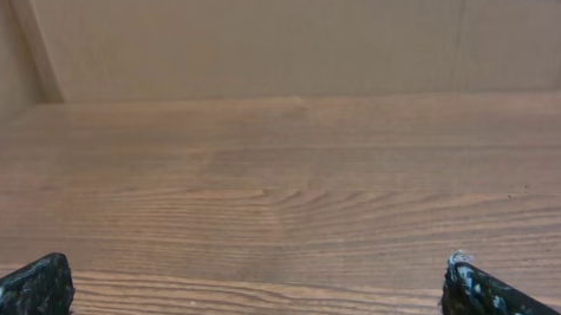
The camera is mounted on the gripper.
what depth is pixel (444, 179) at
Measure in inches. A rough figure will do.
16 inches
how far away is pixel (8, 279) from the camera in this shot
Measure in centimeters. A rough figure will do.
7 centimeters
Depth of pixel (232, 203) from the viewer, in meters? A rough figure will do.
0.40 meters
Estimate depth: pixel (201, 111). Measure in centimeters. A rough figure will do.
60 centimeters
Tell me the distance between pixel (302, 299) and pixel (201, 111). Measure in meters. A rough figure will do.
0.39 meters
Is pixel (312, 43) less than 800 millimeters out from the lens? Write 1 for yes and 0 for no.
1
